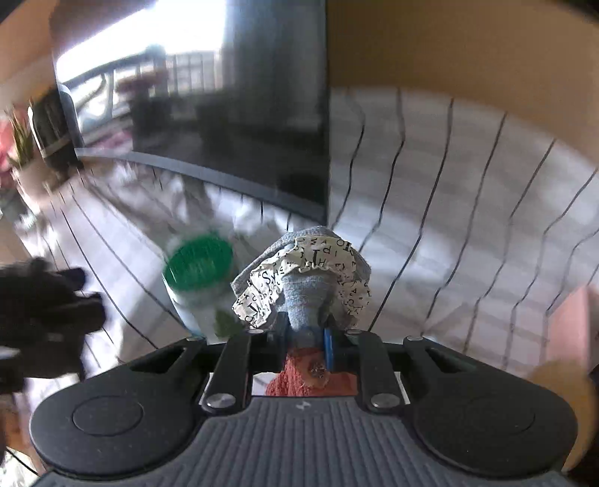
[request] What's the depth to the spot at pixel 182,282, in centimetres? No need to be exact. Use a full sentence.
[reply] The spot at pixel 182,282 has a depth from the camera of 20cm.
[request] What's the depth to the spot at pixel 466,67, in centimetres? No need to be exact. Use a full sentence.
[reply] The spot at pixel 466,67 has a depth from the camera of 18cm.
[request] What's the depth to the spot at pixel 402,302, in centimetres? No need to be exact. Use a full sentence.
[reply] The spot at pixel 402,302 has a depth from the camera of 26cm.
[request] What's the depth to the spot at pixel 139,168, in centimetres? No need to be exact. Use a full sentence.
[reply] The spot at pixel 139,168 has a depth from the camera of 42cm.
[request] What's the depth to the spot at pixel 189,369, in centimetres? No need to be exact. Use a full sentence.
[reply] The spot at pixel 189,369 has a depth from the camera of 7cm.
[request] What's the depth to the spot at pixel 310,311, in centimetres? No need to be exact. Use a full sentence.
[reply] The spot at pixel 310,311 has a depth from the camera of 11cm.
